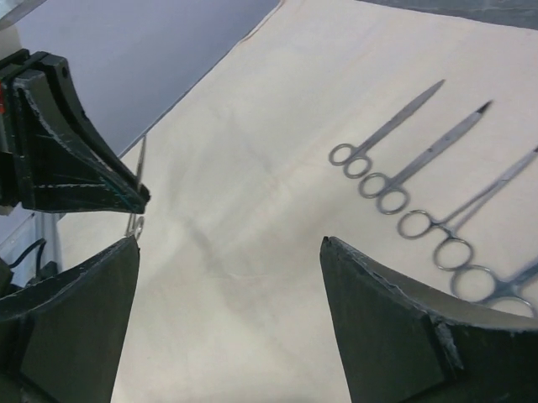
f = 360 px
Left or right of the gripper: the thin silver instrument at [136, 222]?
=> left
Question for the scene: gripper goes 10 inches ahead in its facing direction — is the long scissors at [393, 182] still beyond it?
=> nope
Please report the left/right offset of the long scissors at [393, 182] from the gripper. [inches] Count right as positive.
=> 5.9
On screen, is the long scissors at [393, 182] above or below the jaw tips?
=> above
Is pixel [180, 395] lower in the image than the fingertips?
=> yep
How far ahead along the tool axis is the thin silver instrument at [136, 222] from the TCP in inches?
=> 8.9
